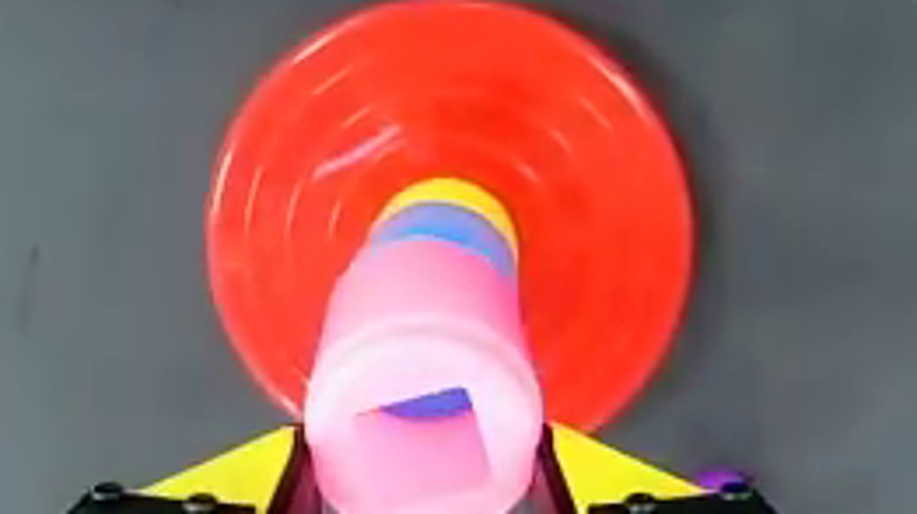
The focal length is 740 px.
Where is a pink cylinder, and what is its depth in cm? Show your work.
Location: (439, 340)
Endpoints: (309, 391), (537, 391)
Size in pixels = 537 − 309 = 228 px
True size ≈ 3.4 cm
Depth = focal length × true size ÷ size in pixels = 740 × 3.4 ÷ 228 = 11.0 cm
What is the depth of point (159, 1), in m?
0.267
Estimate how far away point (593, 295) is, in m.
0.239
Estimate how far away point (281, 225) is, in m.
0.245
